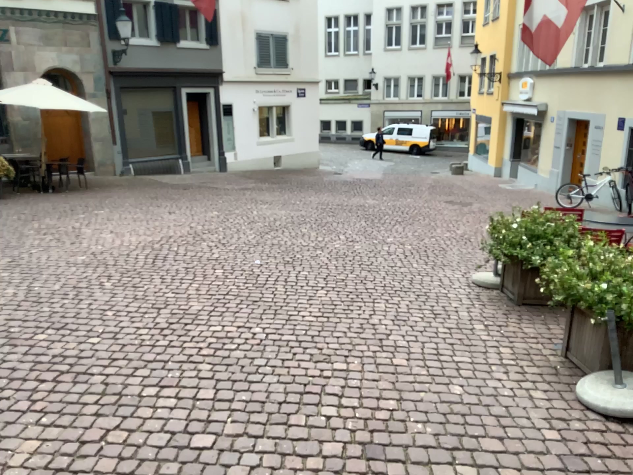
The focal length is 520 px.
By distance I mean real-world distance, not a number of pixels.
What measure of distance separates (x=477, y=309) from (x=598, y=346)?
133 centimetres

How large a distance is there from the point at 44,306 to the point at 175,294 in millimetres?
1032

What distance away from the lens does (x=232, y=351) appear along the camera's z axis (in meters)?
3.46

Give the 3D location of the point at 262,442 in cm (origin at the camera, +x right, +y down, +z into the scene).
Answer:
(-23, 98, 246)

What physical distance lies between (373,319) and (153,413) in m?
2.02

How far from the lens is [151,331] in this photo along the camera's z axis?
12.2ft

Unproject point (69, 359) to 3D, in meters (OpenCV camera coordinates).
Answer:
(-1.52, 0.76, 3.24)

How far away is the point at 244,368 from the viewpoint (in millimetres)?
3219

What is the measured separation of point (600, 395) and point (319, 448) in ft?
5.33

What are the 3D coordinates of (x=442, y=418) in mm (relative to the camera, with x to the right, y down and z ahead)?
(698, 957, 2740)

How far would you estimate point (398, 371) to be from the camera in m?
3.27

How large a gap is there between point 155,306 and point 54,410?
160cm

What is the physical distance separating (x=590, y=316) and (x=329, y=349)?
168 centimetres

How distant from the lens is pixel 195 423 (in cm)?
260

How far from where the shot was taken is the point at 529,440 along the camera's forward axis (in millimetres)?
2568

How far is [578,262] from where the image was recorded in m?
3.27

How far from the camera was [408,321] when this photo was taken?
415 centimetres

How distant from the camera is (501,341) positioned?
12.5 feet
